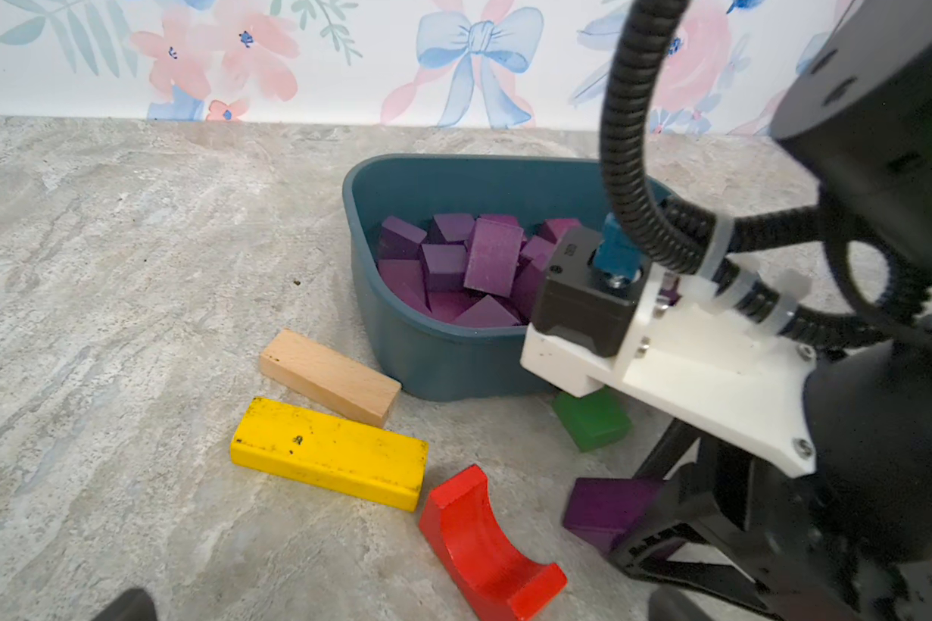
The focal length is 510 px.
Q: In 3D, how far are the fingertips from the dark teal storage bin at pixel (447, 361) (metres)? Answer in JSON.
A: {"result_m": 0.158}
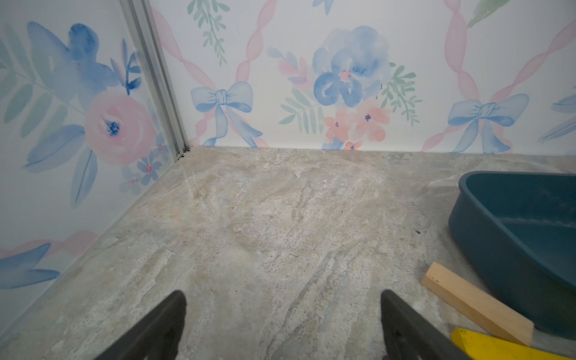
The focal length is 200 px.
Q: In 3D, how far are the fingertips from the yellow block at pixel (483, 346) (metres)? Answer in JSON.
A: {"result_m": 0.176}
